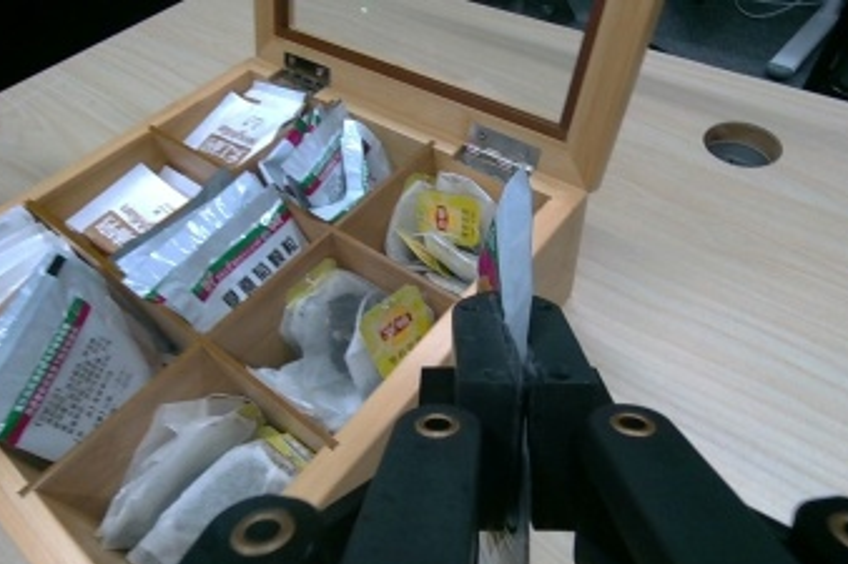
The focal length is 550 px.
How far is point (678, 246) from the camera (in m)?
0.315
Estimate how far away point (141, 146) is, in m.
0.290
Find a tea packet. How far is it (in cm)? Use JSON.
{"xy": [61, 359], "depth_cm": 20.1}
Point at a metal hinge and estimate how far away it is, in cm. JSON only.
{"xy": [492, 154], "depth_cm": 25.9}
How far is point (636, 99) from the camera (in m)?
0.407
